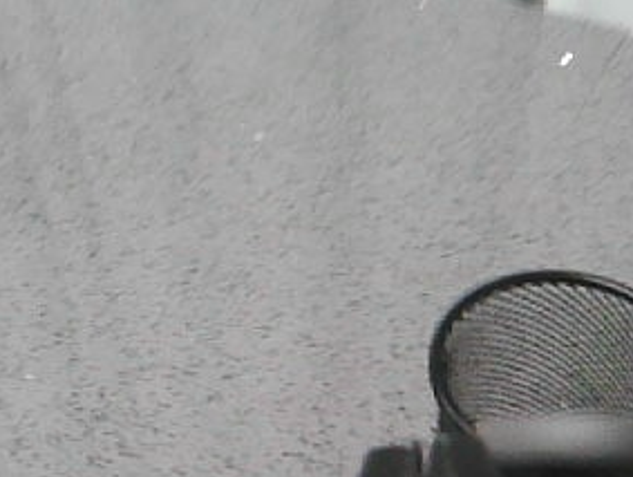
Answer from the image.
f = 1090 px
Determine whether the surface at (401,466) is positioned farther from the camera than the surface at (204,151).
no
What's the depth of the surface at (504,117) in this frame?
24.1 inches
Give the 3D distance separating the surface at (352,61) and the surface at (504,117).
4.2 inches
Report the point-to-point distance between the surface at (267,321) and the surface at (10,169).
7.2 inches
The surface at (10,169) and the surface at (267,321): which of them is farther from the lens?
the surface at (10,169)
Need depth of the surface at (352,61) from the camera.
26.1 inches
